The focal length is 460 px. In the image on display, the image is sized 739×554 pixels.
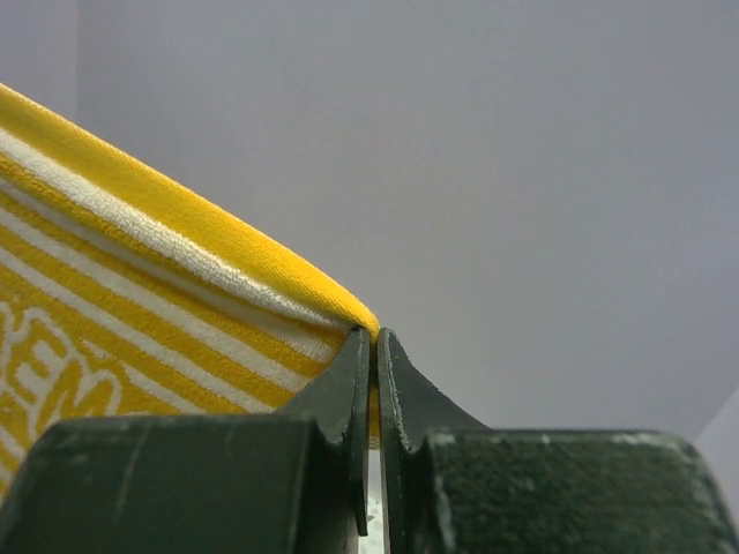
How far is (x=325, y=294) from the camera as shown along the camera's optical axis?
141 mm

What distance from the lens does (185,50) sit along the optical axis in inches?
26.47

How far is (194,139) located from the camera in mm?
729

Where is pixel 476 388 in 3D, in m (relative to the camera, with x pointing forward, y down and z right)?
(0.742, 0.170, 0.159)

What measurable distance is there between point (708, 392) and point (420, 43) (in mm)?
612

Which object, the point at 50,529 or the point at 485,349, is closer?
the point at 50,529

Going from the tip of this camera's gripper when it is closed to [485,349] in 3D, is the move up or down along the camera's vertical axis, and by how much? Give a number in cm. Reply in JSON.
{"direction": "down", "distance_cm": 8.4}

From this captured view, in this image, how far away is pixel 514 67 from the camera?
550mm

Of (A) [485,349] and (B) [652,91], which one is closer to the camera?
(B) [652,91]

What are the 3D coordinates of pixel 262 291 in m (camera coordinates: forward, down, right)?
(0.141, 0.002, -0.036)

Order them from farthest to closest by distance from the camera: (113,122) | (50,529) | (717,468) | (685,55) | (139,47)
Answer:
(113,122), (139,47), (717,468), (685,55), (50,529)

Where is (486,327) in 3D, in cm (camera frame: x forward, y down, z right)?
(69.6, 6.6, 16.5)

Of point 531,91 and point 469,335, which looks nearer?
point 531,91

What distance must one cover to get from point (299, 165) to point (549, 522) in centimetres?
70.2

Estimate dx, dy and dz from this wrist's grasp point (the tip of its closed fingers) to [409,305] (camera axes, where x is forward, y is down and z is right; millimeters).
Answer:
(574, 16, 50)

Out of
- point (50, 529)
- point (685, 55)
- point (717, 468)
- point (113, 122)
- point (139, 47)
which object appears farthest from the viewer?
point (113, 122)

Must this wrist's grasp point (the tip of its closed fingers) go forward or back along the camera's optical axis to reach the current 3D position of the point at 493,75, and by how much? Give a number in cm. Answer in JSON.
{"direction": "forward", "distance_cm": 41.0}

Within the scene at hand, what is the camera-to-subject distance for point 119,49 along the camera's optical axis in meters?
0.70

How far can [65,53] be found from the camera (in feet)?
2.42

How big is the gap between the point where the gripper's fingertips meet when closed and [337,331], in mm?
12

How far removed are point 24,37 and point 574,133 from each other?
88.2 centimetres

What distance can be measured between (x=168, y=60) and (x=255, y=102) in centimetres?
15.8

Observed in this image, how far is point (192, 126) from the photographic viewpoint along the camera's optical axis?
0.72 metres

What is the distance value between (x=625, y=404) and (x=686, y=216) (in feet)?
0.95

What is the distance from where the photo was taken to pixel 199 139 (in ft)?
2.38

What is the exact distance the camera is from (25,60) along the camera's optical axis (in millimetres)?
767

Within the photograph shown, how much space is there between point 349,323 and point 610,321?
23.32 inches
